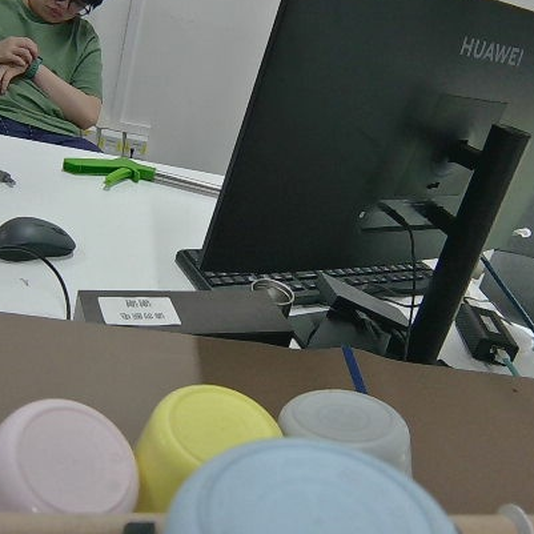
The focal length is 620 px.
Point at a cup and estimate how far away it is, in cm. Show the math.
Pixel: (197, 421)
Opposite edges: (138, 470), (250, 398)
Apparent span = sqrt((250 - 138)**2 + (470 - 398)**2) = 133 px
Actual span ~ 5.6 cm
Distance = focal length * actual span / apparent span = 620 * 5.6 / 133 = 26.1 cm
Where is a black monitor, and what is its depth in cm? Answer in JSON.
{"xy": [389, 67], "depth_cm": 57.9}
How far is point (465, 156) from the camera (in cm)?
66.7
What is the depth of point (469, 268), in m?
0.67
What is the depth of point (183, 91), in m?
2.41
